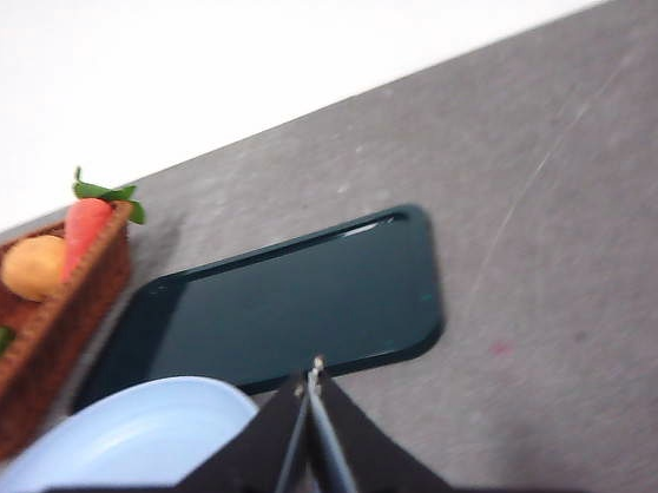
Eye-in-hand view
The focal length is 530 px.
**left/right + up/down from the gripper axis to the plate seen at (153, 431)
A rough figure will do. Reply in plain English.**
The gripper should go 9cm left and 13cm down.

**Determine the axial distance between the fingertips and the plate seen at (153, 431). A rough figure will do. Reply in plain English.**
17cm or so.

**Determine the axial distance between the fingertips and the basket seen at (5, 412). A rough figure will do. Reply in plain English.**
18cm or so.

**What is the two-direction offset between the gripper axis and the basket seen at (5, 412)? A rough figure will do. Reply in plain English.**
Translate 19cm left and 13cm down.

